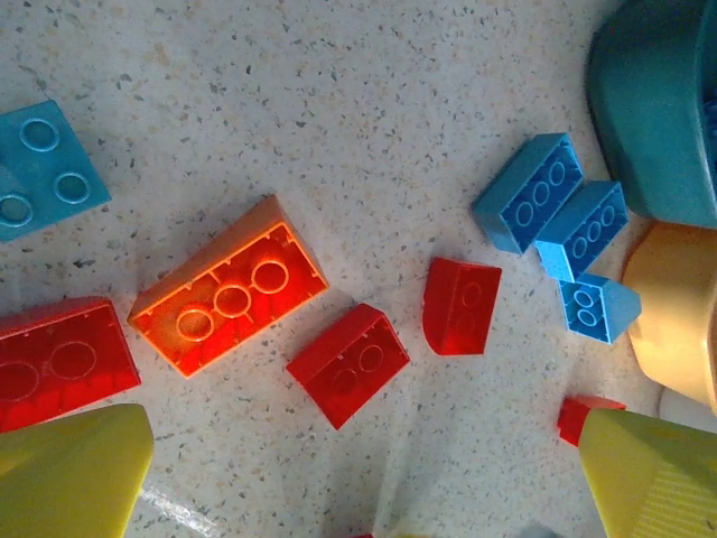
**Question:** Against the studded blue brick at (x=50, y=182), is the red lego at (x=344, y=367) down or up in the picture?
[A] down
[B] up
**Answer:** [A] down

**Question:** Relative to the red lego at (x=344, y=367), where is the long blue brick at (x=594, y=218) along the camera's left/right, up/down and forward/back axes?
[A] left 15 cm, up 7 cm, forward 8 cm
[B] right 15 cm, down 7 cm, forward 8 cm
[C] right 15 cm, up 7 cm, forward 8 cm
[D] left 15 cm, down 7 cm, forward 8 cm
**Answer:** [C] right 15 cm, up 7 cm, forward 8 cm

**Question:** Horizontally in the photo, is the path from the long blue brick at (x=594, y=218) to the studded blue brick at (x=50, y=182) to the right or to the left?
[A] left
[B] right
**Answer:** [A] left

